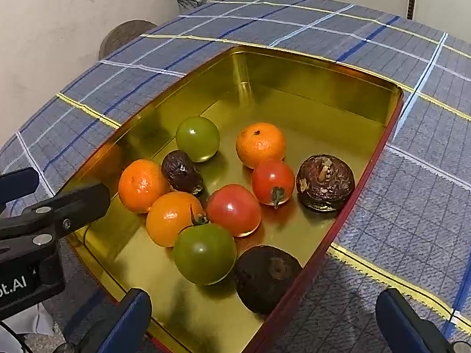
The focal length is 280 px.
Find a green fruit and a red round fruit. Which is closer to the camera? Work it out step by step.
Green fruit: at (196, 137), depth ≈ 20.1 cm
Red round fruit: at (233, 208), depth ≈ 16.6 cm
Depths: 16.6 < 20.1
Closer: red round fruit
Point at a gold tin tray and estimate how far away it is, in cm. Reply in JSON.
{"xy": [331, 108], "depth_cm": 24.4}
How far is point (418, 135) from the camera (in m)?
0.220
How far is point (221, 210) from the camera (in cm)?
16.6
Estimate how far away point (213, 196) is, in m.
0.172
